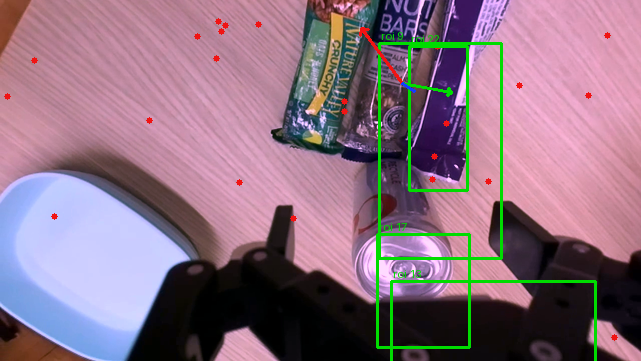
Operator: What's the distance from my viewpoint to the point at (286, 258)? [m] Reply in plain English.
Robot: The depth at the point at (286, 258) is 0.116 m.
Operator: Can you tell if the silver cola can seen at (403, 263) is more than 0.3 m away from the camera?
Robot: no
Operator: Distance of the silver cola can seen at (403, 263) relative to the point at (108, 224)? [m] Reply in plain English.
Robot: The direct distance between the point at (108, 224) and the silver cola can seen at (403, 263) works out to 0.266 m.
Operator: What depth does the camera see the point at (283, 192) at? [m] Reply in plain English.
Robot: In this image, the depth of the point at (283, 192) is roughly 0.305 m.
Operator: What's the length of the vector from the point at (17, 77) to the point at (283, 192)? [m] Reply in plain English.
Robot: Straight-line distance, the point at (17, 77) to the point at (283, 192): 0.221 m.
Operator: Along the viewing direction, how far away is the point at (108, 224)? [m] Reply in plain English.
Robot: Looking through the camera, the point at (108, 224) is about 0.325 m away.
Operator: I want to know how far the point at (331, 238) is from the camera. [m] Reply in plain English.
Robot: The distance from the camera to the point at (331, 238) is 0.320 m.
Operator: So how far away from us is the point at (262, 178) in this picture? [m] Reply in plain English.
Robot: The point at (262, 178) sits 0.301 m from the camera.
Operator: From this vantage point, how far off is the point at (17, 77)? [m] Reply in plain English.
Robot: The estimated depth of the point at (17, 77) from the camera is 0.281 m.
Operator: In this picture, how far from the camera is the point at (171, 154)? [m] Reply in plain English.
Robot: The camera is separated from the point at (171, 154) by 0.299 m.
